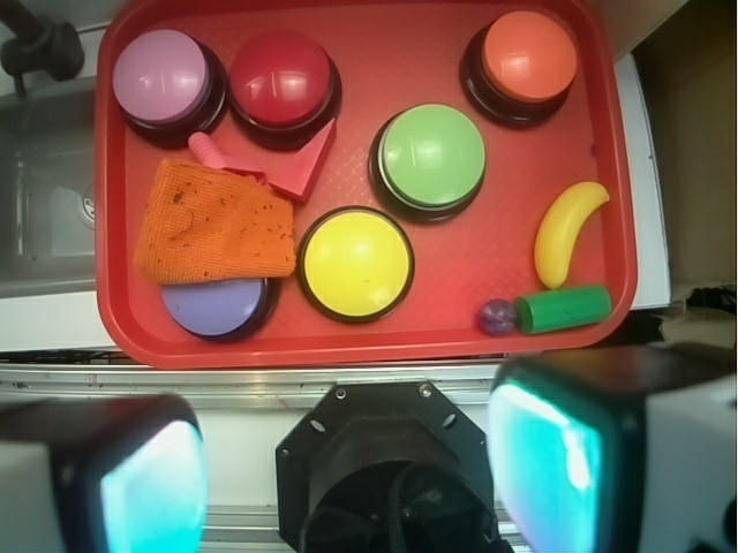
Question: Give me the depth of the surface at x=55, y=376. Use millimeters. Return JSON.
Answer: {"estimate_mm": 296}

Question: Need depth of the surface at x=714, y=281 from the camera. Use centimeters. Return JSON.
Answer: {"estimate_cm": 27.1}

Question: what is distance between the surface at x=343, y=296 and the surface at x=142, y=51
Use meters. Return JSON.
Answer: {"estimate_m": 0.229}

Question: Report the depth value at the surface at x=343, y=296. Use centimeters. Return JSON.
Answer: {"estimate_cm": 26.0}

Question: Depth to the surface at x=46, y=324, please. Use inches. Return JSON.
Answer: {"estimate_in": 11.7}

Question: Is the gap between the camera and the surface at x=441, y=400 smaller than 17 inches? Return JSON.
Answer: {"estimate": true}

